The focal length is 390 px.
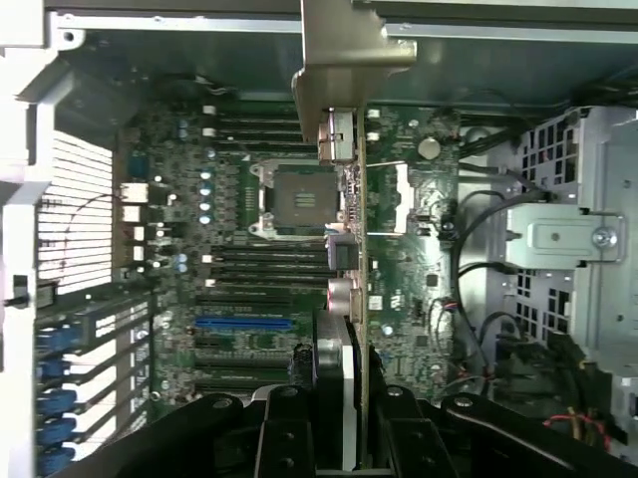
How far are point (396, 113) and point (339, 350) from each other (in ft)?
0.98

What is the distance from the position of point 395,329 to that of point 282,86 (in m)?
0.24

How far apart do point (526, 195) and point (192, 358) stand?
0.32 m

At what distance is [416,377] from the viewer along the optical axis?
1.220 ft

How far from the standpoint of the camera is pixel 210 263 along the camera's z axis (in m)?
0.37

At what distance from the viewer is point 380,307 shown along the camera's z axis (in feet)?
1.21

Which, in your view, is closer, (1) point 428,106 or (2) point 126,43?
(2) point 126,43

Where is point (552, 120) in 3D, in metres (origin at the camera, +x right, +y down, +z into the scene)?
(0.197, -0.103, 0.325)

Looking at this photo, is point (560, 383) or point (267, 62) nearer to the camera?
point (267, 62)

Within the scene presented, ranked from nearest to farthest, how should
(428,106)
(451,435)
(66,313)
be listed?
(451,435) → (66,313) → (428,106)

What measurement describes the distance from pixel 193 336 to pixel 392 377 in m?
0.19

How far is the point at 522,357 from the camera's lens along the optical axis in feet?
0.98

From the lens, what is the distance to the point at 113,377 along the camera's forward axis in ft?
1.00

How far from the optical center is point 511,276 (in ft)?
1.24

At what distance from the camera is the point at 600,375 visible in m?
0.28

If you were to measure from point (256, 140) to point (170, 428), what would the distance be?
30.9 centimetres

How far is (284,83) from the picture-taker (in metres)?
0.32

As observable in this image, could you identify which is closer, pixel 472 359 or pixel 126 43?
pixel 126 43

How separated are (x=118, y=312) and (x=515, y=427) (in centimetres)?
29.8

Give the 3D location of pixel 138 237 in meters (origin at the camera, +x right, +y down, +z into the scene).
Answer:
(-0.164, -0.006, 0.355)

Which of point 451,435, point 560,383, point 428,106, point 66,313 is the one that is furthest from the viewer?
point 428,106

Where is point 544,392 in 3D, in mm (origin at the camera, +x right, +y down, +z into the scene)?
(174, 115, 299)

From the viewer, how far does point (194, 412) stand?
9.6 cm
